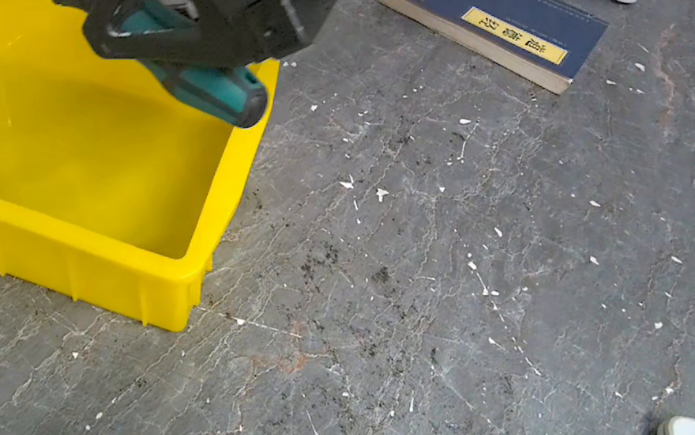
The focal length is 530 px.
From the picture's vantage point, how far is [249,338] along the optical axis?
0.307 m

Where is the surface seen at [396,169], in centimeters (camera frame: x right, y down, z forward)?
(3.2, -3.5, 41.6)

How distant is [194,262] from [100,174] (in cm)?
14.7

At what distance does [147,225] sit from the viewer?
326 mm

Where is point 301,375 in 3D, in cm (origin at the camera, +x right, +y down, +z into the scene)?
(-2.8, 8.2, 30.4)

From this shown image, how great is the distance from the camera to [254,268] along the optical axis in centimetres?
33.4

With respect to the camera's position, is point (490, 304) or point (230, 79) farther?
point (490, 304)

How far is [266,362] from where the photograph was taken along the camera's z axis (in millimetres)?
302

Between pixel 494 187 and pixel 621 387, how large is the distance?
5.56 inches

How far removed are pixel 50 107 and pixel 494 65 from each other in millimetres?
392

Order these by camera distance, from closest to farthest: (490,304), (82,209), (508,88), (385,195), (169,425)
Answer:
(169,425), (82,209), (490,304), (385,195), (508,88)

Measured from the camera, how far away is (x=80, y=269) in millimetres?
255

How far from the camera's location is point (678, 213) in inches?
17.98

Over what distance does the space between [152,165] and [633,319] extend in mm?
323

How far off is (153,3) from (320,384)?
205 mm

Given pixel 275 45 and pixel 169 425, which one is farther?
pixel 169 425

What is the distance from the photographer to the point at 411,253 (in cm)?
37.3

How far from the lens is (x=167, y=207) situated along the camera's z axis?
0.338 meters

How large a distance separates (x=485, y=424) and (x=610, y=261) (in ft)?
0.518

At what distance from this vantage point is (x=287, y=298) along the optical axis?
0.329 metres

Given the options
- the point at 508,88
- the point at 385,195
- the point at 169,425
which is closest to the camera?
the point at 169,425

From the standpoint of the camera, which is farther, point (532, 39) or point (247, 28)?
point (532, 39)

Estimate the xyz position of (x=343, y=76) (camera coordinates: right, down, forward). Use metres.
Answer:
(-0.007, -0.115, 0.467)
